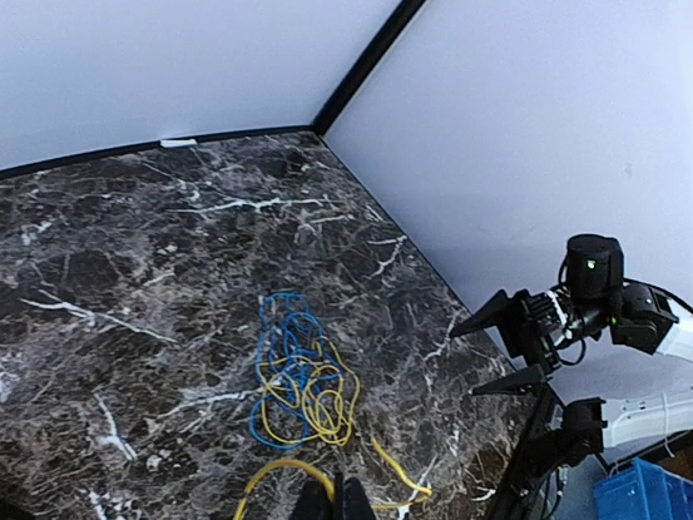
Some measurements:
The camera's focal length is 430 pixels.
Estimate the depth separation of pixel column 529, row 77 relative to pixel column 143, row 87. approximately 0.174m
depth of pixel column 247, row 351 approximately 0.467m
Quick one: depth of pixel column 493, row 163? approximately 0.763m
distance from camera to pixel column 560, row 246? approximately 0.730m
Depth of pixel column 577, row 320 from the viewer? approximately 0.455m
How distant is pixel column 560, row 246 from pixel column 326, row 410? approximately 0.528m
